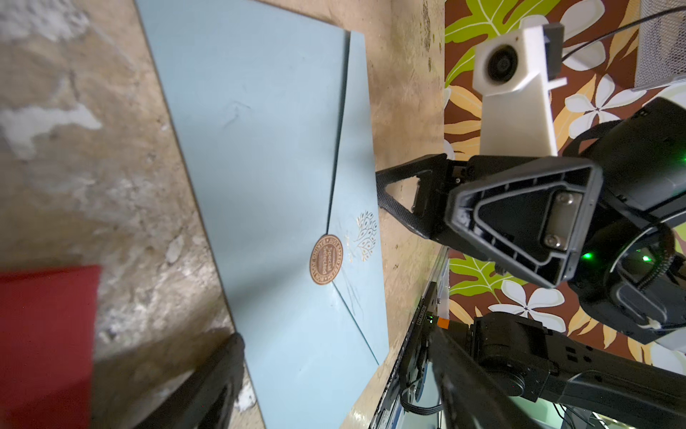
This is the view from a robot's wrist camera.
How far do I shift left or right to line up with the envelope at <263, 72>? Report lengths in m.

Left: 0.032 meters.

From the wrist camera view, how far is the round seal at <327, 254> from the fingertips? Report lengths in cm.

5.9 centimeters.

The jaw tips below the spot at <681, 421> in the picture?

No.

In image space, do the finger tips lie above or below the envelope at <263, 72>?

Below.

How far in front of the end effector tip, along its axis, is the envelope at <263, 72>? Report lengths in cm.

5.1 centimeters.

